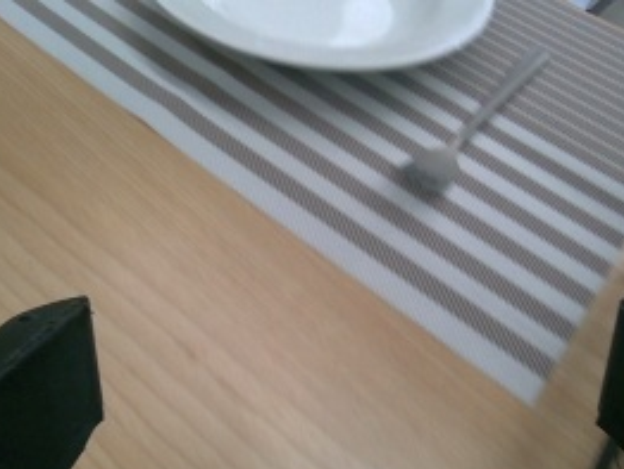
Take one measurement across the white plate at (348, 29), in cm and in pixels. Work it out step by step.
Physical size ≈ 14.4 cm
Edge pixels: (201, 35), (477, 35)
Apparent size = 477 - 201 = 276 px
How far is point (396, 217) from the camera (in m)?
0.248
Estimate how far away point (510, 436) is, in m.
0.197
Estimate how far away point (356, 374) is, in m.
0.204
